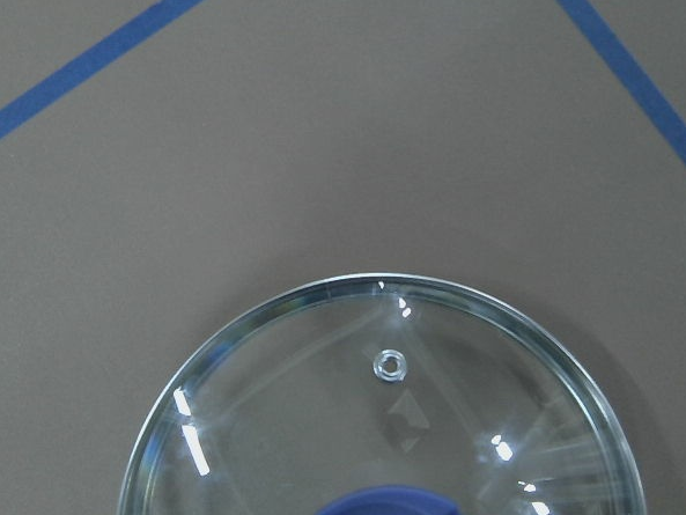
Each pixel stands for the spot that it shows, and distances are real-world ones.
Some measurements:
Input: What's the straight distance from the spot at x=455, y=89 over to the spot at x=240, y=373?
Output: 13.7 centimetres
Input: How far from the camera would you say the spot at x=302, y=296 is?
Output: 20.0 centimetres
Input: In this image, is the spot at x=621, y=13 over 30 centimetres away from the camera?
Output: No
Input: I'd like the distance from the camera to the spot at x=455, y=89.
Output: 21.0 centimetres
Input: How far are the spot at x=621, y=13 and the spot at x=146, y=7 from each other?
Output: 18.9 centimetres
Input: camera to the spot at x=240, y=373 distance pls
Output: 20.0 centimetres
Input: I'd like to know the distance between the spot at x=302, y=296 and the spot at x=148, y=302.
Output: 6.0 centimetres
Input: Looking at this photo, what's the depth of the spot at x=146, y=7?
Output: 21.5 centimetres
